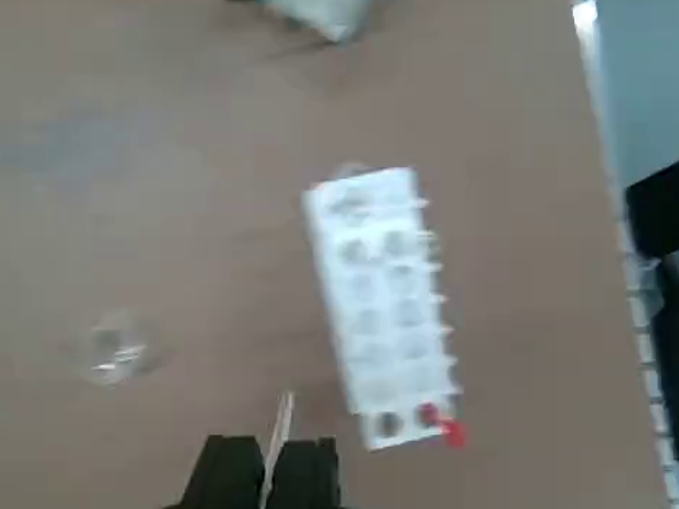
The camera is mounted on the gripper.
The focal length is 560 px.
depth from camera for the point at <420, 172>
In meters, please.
~0.543 m.

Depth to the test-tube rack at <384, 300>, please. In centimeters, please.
~44.6 cm.

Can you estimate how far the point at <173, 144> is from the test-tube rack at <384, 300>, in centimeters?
~23.8 cm.

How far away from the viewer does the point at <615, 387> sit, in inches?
~23.3 in.

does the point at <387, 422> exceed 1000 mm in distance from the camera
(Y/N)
N.

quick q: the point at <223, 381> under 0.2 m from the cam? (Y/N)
N.

